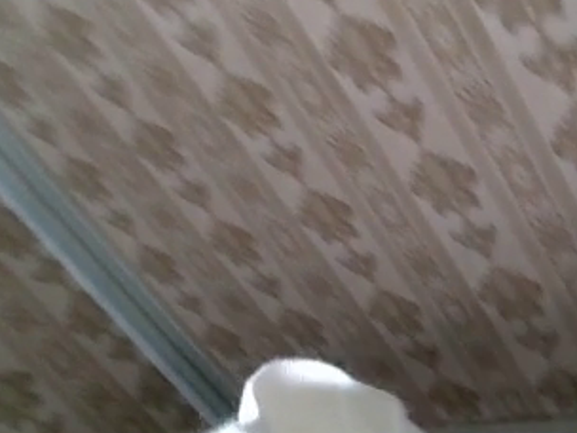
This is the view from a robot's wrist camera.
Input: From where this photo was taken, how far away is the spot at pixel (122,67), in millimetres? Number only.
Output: 743
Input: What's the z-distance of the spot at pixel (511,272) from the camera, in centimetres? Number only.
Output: 66.8
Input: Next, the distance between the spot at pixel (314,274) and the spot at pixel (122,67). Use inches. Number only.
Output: 11.3
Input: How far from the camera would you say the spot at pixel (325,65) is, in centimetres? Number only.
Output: 62.5
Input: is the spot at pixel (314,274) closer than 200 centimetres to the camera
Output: Yep.
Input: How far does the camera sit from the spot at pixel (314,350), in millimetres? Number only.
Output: 898
